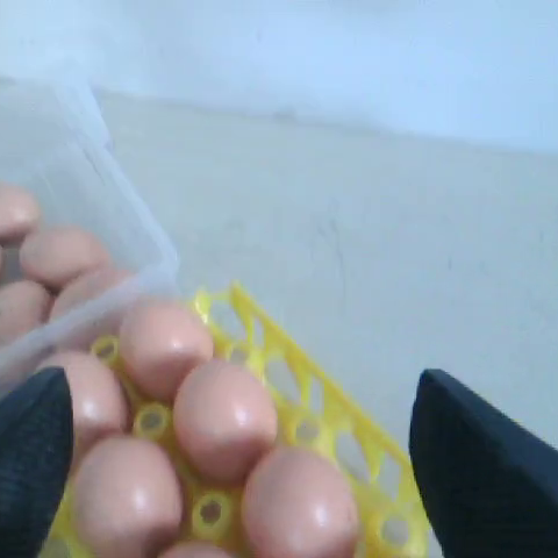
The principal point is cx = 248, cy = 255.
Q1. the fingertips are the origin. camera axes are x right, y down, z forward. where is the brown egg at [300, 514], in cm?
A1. (1.9, 5.8, 7.8)

